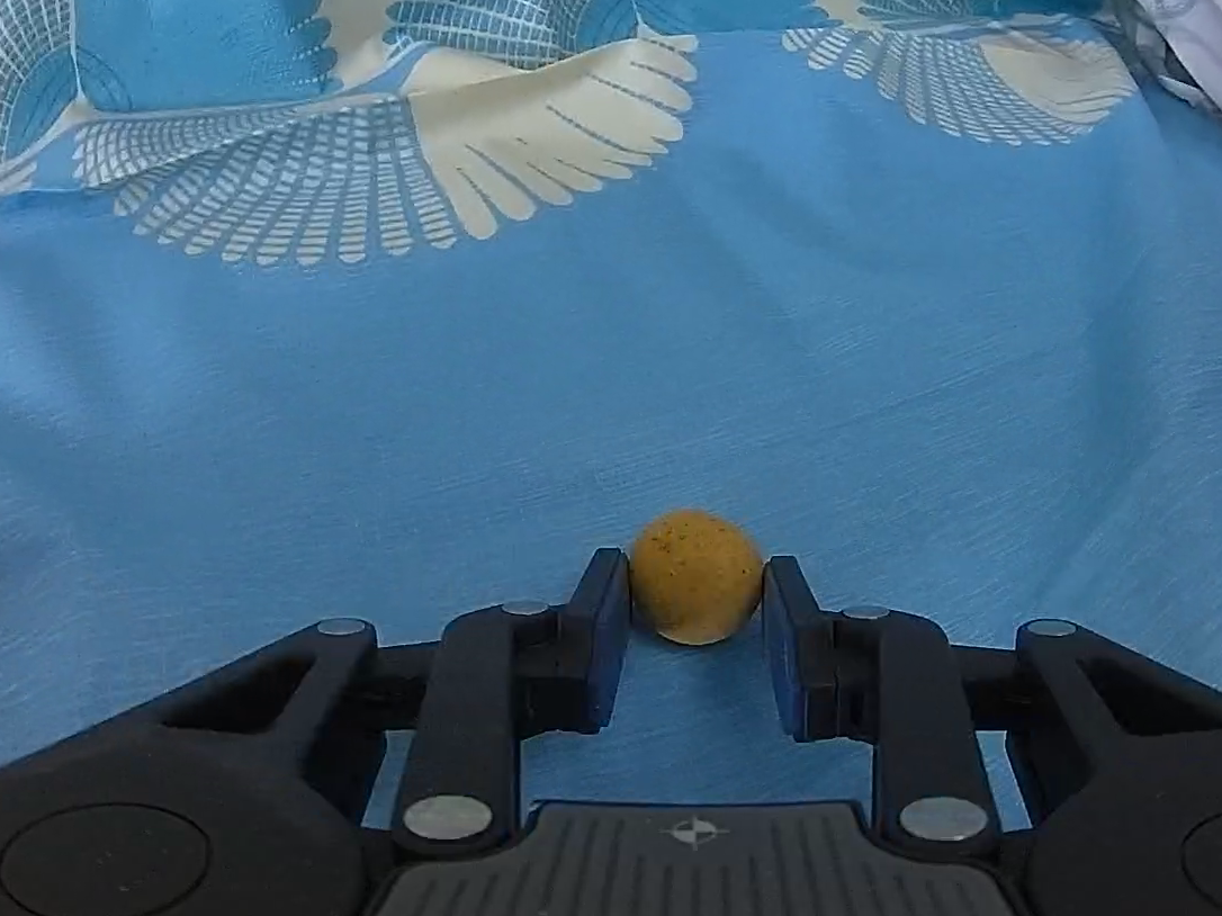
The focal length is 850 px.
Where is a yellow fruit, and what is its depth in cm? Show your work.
Location: (695, 575)
Endpoints: (687, 646), (702, 510)
Size in pixels = √((702 - 687)² + (646 - 510)²) = 137 px
Physical size ≈ 2.3 cm
Depth = focal length · physical size / size in pixels = 850 · 2.3 / 137 = 14.3 cm
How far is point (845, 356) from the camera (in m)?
0.225
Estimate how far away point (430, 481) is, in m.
0.179
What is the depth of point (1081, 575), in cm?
16.1
